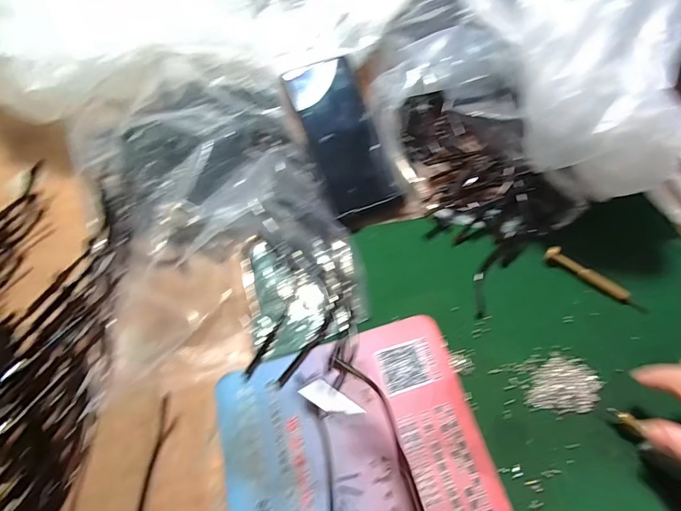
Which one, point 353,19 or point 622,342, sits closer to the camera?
point 622,342

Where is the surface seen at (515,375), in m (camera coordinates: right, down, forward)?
(0.148, 0.101, 0.314)

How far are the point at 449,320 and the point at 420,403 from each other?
0.251ft

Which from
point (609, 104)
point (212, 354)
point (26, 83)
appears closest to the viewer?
point (609, 104)

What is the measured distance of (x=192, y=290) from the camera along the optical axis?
0.384 meters

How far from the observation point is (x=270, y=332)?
1.160ft

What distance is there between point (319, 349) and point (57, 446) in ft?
0.716

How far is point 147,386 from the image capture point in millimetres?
342

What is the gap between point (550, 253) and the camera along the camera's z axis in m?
0.346

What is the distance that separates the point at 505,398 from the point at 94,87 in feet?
1.633

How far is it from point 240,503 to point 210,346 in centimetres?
12.8

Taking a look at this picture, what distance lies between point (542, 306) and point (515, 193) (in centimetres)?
11.1

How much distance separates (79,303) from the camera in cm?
36.1

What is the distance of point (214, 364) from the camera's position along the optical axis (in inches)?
13.72

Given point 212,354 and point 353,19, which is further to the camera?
point 353,19

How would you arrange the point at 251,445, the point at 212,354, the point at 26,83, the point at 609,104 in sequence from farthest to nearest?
the point at 26,83, the point at 212,354, the point at 251,445, the point at 609,104

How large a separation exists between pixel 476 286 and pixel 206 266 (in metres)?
0.264

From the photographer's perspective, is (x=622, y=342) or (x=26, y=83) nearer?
(x=622, y=342)

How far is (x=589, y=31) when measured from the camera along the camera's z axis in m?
0.254

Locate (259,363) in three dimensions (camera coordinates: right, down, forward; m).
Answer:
(-0.069, 0.095, 0.339)

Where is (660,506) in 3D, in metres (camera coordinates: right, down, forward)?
(0.229, 0.179, 0.261)

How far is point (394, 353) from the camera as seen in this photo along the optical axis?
33.1 cm

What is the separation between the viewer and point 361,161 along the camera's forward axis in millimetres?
397
